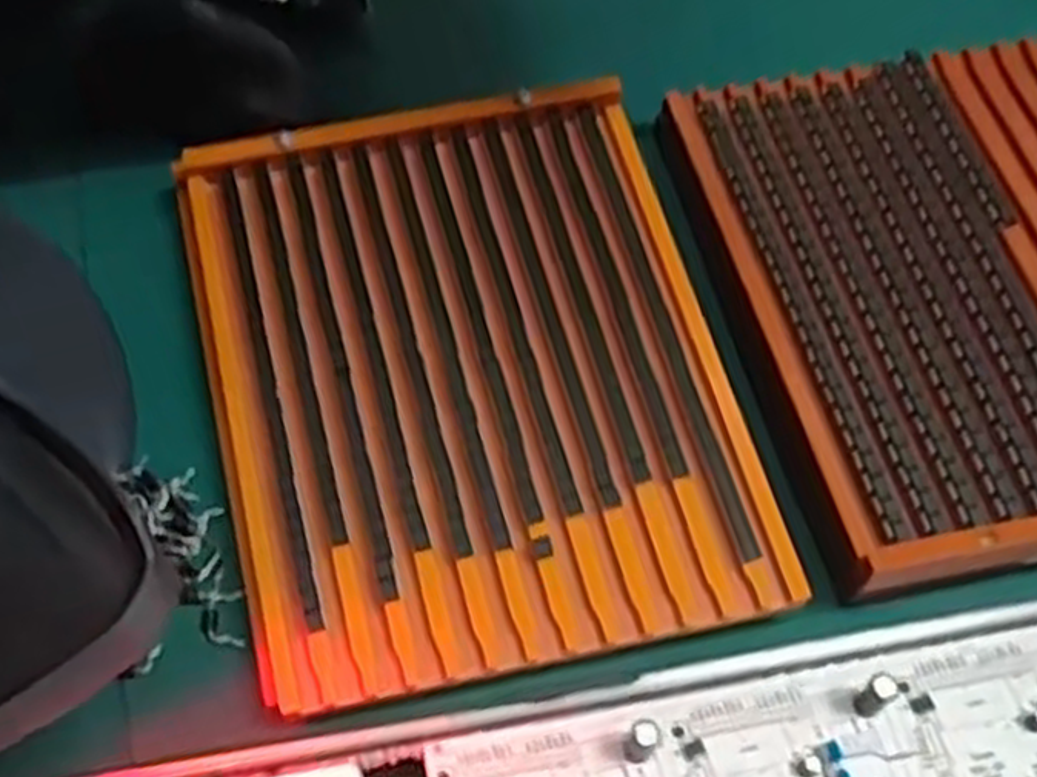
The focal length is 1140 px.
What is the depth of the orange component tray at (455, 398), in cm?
43.8
